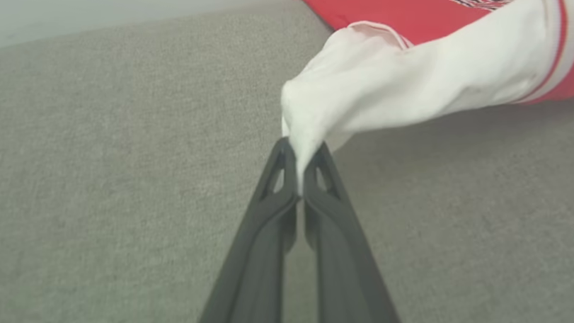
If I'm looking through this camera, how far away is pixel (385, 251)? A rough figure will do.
16 centimeters

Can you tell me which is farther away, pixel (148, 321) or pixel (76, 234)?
pixel (76, 234)

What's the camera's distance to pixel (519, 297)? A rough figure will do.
15 centimeters

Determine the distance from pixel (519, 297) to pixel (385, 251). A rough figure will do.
6 centimeters

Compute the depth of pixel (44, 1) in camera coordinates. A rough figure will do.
44 centimeters

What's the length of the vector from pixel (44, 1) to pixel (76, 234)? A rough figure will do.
41 centimeters

